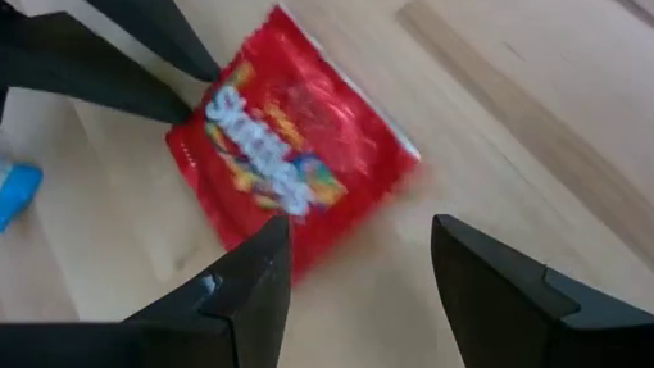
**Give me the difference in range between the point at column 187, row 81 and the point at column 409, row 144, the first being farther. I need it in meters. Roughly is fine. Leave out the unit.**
0.04

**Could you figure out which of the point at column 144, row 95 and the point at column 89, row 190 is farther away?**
point at column 89, row 190

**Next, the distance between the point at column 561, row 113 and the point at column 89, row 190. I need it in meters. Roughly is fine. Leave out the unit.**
0.19

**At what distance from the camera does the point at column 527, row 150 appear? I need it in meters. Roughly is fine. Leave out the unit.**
0.11

